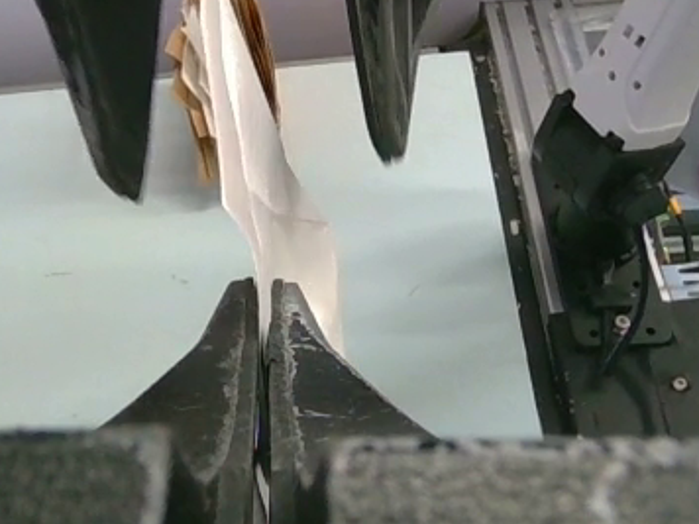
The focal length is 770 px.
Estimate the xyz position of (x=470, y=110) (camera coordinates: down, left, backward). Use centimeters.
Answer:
(-14.6, -11.4, -74.1)

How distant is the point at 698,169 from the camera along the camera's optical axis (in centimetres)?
67.6

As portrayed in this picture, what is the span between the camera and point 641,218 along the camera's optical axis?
54.3 cm

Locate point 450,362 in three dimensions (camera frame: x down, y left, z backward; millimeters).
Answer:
(75, -75, -594)

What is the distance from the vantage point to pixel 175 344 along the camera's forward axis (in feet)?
2.02

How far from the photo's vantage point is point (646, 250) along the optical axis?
0.61 meters

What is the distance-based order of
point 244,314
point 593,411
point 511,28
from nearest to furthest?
point 244,314 < point 593,411 < point 511,28

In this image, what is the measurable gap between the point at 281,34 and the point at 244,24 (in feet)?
0.59

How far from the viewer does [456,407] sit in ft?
1.88

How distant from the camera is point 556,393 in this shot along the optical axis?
578 millimetres

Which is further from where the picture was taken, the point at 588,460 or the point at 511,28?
the point at 511,28

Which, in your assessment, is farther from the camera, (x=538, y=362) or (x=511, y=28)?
(x=511, y=28)

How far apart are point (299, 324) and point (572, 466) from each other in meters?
0.09

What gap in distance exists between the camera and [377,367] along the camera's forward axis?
596 millimetres

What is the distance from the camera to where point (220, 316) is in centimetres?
12.5

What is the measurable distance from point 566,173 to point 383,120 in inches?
16.27

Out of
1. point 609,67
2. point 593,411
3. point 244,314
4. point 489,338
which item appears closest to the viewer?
point 244,314

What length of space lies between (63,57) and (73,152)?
0.63 m

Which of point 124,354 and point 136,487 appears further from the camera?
point 124,354

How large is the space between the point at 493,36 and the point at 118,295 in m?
0.46

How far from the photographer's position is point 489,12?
0.82 m

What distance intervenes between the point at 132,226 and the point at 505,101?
374 mm

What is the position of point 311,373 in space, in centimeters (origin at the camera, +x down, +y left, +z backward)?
(1.4, 0.5, -10.0)
